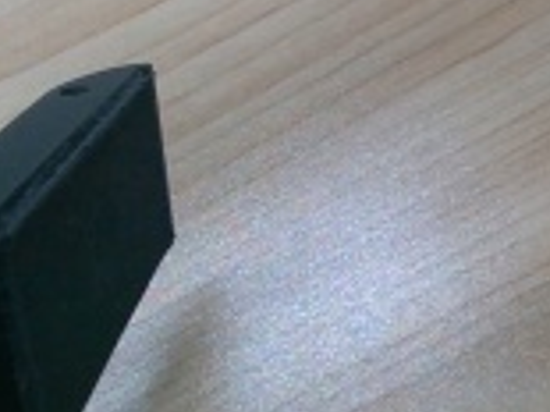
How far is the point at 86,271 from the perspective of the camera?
85 millimetres

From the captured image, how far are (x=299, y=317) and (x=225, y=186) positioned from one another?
2.6 cm

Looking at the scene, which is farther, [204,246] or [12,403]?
[204,246]

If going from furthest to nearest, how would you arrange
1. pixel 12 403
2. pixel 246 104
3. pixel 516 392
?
1. pixel 246 104
2. pixel 516 392
3. pixel 12 403

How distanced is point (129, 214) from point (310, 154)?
45mm

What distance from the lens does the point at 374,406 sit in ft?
0.367

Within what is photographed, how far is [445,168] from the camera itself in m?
0.129

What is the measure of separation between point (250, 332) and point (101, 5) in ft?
0.234

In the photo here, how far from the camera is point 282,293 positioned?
12.1cm

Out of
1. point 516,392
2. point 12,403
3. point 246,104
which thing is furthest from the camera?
point 246,104

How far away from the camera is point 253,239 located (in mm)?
125

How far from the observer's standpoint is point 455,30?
143 mm

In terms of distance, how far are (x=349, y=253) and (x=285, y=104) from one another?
0.031m

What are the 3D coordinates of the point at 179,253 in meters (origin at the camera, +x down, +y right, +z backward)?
(0.007, -0.014, -0.125)

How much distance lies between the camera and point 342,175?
0.130 metres

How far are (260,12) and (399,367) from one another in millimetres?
73

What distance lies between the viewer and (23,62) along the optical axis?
5.71 inches

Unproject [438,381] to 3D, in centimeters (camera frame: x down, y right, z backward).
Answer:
(2.6, 2.4, -11.3)

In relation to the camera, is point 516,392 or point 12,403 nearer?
point 12,403

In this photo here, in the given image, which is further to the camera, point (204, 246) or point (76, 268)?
point (204, 246)

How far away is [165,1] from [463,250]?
75 millimetres

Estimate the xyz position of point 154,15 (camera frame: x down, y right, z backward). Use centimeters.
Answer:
(-3.6, -2.2, -14.9)

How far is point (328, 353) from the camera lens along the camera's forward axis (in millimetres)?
116
